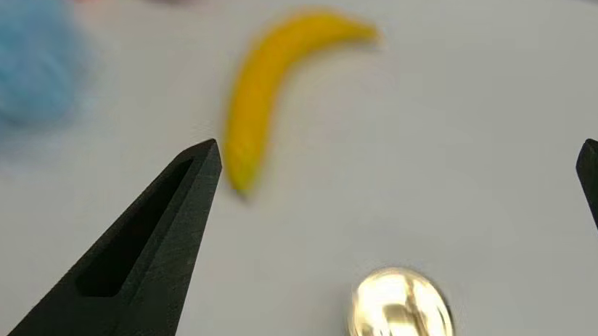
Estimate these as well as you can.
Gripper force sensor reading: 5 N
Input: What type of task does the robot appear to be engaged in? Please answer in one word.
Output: Grasping
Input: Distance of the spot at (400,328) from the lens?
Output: ~11.0 inches
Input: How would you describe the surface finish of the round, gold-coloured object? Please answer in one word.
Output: Shiny
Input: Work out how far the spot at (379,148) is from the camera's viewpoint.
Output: ~15.6 inches
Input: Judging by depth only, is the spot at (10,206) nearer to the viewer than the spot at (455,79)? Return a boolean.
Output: true
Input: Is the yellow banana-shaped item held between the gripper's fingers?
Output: No, it is not.
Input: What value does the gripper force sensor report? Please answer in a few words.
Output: 5 N
